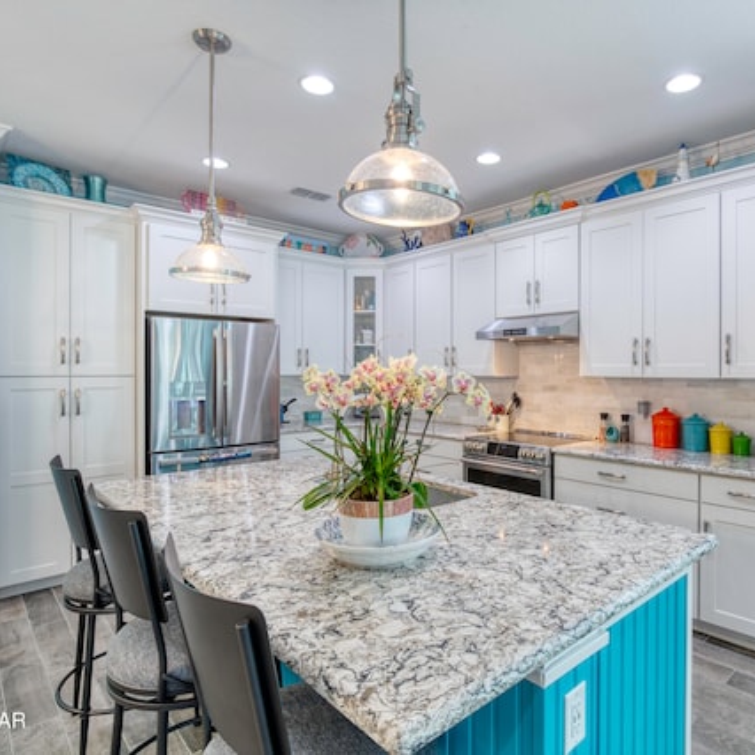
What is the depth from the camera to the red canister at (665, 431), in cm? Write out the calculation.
Opposite edges: (665, 407), (665, 449)
Physical size parallel to the image plane ≈ 26.9 cm
Apparent size = 449 − 407 = 42 px
Focal length ≈ 530 px
Depth = focal length × physical size / apparent size = 530 × 26.9 / 42 = 339.5 cm
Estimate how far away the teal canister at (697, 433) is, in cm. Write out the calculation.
Opposite edges: (695, 413), (695, 452)
Physical size parallel to the image plane ≈ 23.9 cm
Apparent size = 452 − 413 = 39 px
Depth = focal length × physical size / apparent size = 530 × 23.9 / 39 = 324.8 cm
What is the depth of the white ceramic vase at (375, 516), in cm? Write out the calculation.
Opposite edges: (339, 524), (412, 517)
Physical size parallel to the image plane ≈ 18.9 cm
Apparent size = √((412 − 339)² + (524 − 517)²) = 73 px
Depth = focal length × physical size / apparent size = 530 × 18.9 / 73 = 137.2 cm
